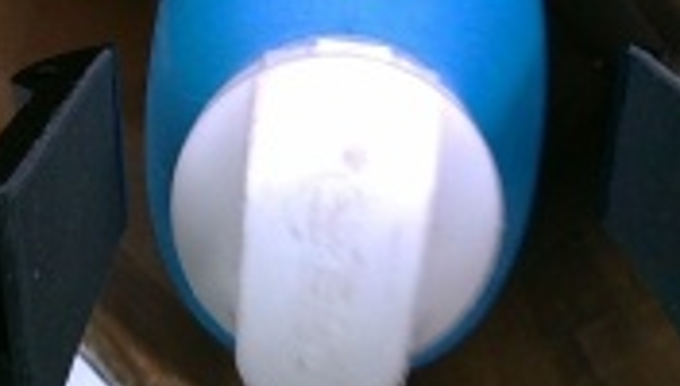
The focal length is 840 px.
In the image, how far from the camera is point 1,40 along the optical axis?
6.25 inches

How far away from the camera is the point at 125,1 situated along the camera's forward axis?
0.797 ft

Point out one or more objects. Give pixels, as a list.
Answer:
- blue bottle (349,71)

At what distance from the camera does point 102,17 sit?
217 millimetres

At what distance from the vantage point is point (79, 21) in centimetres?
20.1

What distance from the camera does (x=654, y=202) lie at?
0.095 m

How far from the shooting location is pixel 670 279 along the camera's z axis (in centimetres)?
9.5

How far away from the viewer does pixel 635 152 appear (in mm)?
99
